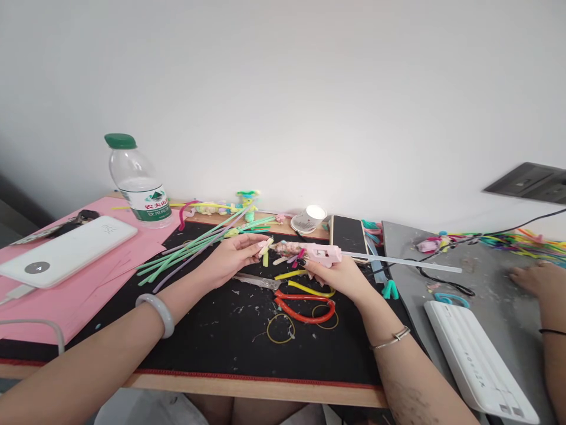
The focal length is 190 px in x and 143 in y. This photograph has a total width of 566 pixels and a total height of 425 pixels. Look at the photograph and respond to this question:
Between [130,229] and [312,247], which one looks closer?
[312,247]

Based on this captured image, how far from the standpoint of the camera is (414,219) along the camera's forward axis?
54.5cm

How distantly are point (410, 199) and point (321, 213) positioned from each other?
1.443 feet

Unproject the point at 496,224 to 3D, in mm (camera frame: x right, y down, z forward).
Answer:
(565, 43, 507)

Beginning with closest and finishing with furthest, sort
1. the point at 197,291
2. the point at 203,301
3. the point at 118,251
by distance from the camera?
the point at 197,291, the point at 203,301, the point at 118,251

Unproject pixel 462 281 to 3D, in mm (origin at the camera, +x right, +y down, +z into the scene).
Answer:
(376, 192, 398)

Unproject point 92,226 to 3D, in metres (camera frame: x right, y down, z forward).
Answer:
(-0.323, 0.032, 0.309)

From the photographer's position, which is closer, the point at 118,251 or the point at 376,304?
the point at 376,304

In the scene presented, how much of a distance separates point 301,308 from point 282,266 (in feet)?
0.307

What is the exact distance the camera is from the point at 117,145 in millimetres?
247

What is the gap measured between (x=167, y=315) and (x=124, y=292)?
0.113 m

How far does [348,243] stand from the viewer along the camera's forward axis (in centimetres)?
40.5

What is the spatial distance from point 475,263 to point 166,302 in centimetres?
64.5

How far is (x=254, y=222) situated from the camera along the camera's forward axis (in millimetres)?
447

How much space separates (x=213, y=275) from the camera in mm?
251

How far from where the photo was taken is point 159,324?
0.673 feet

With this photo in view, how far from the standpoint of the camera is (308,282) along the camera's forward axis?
1.116 feet

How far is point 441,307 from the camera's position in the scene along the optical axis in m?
0.313

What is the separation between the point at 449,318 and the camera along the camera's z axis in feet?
0.979

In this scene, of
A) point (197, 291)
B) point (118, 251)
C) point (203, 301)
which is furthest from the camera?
point (118, 251)

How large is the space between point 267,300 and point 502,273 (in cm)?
54.0

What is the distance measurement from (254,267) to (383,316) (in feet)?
0.702
